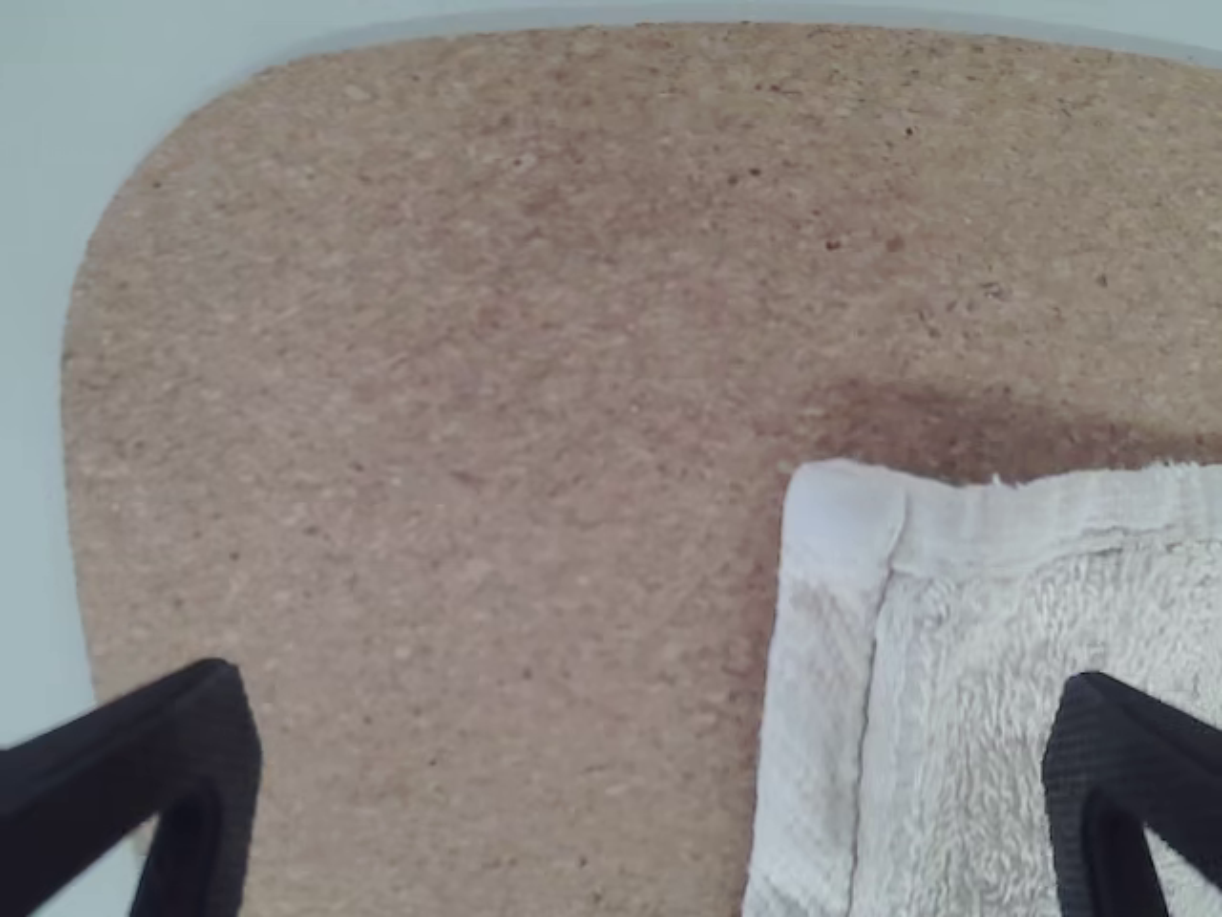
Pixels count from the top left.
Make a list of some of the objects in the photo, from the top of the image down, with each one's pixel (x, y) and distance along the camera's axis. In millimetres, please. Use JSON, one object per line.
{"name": "brown cork mat", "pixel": [461, 398], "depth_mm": 119}
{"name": "white towel", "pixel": [927, 635], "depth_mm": 121}

